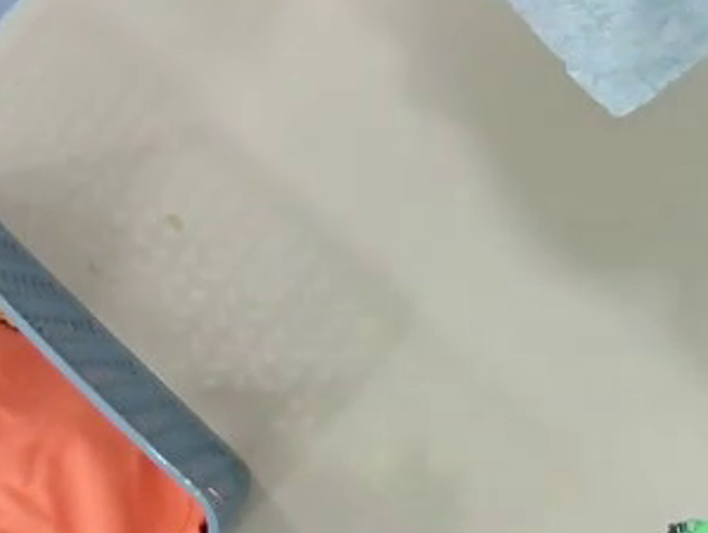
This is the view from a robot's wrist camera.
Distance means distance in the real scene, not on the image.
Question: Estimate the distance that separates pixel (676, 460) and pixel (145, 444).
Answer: About 30.5 cm.

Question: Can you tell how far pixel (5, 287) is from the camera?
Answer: It's roughly 40.4 cm from the lens.

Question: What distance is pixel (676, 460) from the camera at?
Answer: That's 47.7 cm.

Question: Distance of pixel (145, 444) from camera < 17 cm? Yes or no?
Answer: no

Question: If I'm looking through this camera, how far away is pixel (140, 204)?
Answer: 51.3 cm from the camera.

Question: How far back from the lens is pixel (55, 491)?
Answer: 43.3 cm from the camera.

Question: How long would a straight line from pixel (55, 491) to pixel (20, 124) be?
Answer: roughly 23.7 cm

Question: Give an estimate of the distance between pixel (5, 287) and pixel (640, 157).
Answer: They're about 36.3 cm apart.

